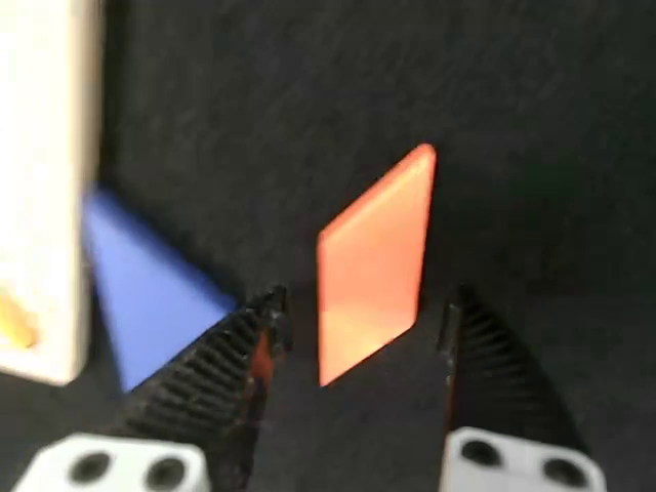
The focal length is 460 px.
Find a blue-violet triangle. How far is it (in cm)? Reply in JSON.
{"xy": [145, 288], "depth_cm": 12.5}
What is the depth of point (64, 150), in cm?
11.0
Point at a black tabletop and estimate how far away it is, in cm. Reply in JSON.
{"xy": [513, 92], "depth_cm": 10.3}
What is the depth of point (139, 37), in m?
0.102
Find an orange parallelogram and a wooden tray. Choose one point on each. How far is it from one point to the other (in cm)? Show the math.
Orange parallelogram: at (374, 257), depth: about 12.0 cm
Wooden tray: at (46, 185), depth: about 11.5 cm
Gap in the image plane: about 8.3 cm
Depth gap = 12.0 - 11.5 = 0.5 cm
Straight-line distance = sqrt(gap in the image plane^2 + depth gap^2) = sqrt(8.3^2 + 0.5^2) = 8.3 cm
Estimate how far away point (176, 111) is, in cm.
10.9
